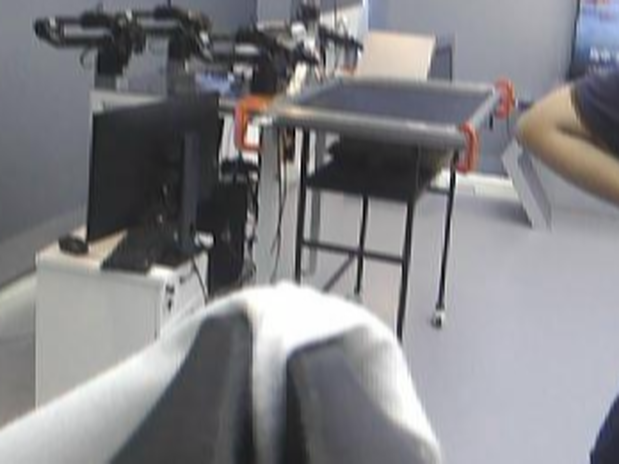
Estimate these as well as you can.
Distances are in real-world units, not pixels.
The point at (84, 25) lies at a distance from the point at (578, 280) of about 9 ft.
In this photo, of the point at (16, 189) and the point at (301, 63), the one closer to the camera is the point at (301, 63).
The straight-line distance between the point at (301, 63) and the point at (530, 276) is 6 ft.
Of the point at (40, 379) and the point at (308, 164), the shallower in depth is the point at (40, 379).
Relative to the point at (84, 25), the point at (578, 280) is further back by 5 ft.
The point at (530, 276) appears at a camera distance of 15 ft.
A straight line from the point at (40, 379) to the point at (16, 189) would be 5 ft long.
